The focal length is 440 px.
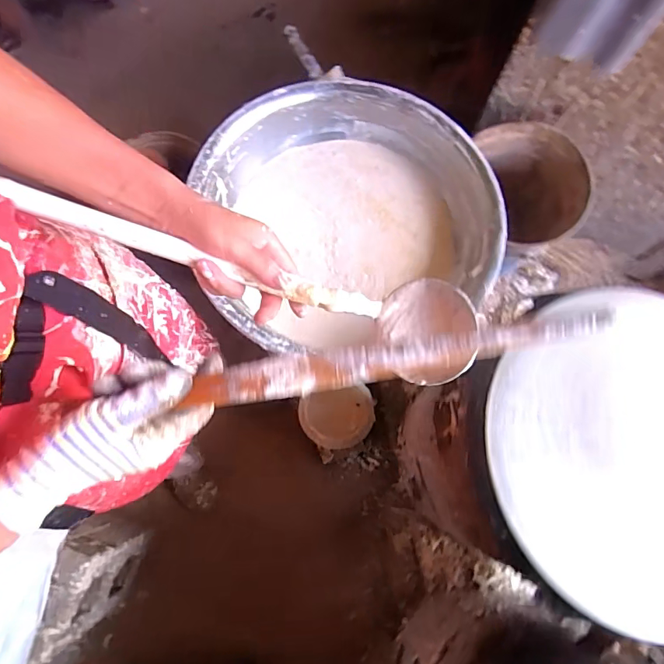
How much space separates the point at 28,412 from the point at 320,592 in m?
1.056

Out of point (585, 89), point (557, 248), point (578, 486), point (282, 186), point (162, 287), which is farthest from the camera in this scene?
point (557, 248)

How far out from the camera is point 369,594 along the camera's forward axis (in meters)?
1.155

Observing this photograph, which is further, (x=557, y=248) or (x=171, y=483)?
(x=557, y=248)

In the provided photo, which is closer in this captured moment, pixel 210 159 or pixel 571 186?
pixel 210 159

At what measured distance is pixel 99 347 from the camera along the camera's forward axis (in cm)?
40.1

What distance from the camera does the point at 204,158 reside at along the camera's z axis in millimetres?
752

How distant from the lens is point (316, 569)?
3.946ft

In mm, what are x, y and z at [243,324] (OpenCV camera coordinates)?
(-132, -11, 664)

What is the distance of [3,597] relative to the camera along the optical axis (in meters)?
0.654

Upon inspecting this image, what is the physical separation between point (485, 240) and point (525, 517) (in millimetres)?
459

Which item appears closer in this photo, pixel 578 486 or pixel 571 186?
pixel 578 486

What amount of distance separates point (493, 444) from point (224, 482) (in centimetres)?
99.6

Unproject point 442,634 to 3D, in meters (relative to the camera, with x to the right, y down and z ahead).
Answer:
(0.184, 0.504, 0.738)

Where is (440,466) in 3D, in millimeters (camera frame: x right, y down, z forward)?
(163, 203, 669)

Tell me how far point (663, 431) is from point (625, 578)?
187 mm

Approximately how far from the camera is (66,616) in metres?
0.825

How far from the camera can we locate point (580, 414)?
509 millimetres

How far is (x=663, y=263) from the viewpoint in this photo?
1.391m

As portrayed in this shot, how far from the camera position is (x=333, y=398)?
90.4 cm

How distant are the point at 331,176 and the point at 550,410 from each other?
0.593 meters

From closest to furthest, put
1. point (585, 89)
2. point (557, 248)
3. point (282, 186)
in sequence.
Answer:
point (282, 186)
point (585, 89)
point (557, 248)

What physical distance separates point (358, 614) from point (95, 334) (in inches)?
42.46
